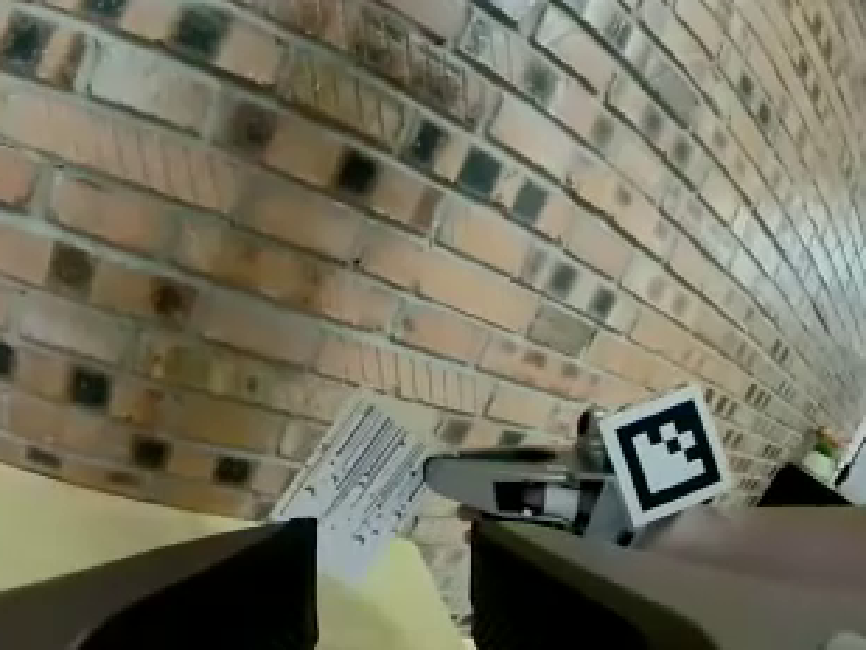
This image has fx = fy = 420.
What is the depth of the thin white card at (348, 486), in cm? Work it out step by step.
Actual size: about 9.3 cm
Endpoints: (311, 457), (406, 531)
Size in pixels = sqrt((406 - 311)^2 + (531 - 457)^2) = 120 px
Distance from the camera = focal length * actual size / size in pixels = 420 * 9.3 / 120 = 32.6 cm
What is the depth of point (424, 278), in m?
0.463
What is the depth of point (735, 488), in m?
1.038
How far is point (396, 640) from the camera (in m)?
0.443
